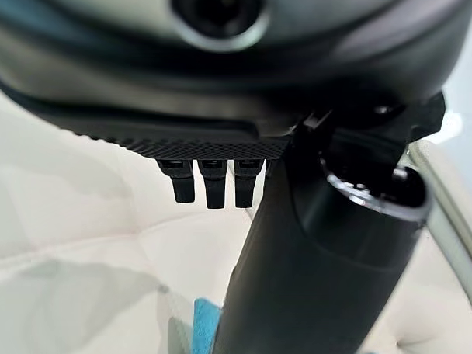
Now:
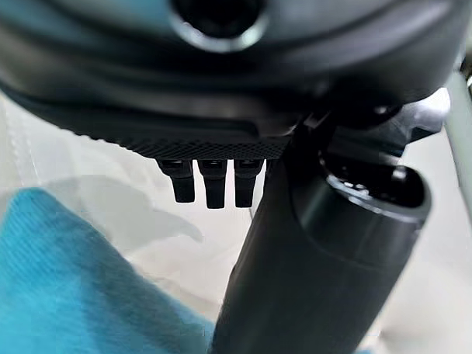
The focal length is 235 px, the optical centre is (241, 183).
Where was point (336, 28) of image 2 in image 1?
on the gripper
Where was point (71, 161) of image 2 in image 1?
[183, 243]
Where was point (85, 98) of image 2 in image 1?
on the gripper
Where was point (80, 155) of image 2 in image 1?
[186, 238]
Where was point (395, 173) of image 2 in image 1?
on the gripper
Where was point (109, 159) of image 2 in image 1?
[199, 236]
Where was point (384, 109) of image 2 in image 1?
on the gripper
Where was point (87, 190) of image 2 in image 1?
[193, 259]
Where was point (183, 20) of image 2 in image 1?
on the gripper
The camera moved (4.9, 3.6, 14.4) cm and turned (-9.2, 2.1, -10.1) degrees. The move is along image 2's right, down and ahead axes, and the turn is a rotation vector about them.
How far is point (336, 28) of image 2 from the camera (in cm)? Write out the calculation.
Same point in image 1: it moves with the camera, so can't triangulate
Depth by eye ≈ 4.8 cm
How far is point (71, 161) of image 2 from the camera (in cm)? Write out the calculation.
Same point in image 1: (183, 243)
Lens distortion: small
With the camera's turn undone = (183, 243) rotated by (9.2, -2.1, 10.1) degrees = (169, 193)
Parallax in x = 169 − 71 = 98 px
Pixels from centre = 169 − 241 = -72 px
Depth = (focal length × move right − pixels from centre × move ahead) / parallax = (235 × 4.9 − (-72) × 14.4) / 98 = (1151.5 − (-1036.8)) / 98 = 2188.3 / 98 = 22.3 cm
